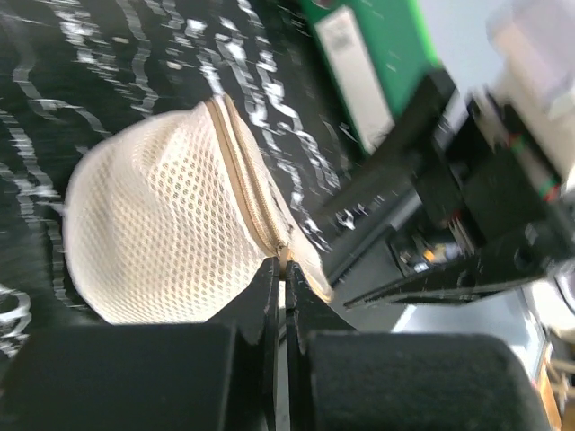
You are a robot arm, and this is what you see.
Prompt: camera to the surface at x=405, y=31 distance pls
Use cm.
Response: 55.6 centimeters

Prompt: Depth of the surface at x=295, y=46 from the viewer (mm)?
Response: 441 millimeters

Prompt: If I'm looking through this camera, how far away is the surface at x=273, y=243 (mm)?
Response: 162 millimeters

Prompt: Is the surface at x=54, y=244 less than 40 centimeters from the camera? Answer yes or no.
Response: yes

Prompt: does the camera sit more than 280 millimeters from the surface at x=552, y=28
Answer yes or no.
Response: no

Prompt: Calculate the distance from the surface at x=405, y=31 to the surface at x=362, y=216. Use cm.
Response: 31.5 centimeters

